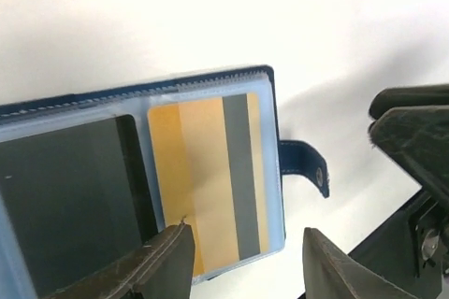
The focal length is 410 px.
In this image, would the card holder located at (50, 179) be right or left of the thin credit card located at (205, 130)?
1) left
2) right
1)

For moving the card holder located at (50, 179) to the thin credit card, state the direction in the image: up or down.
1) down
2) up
2)

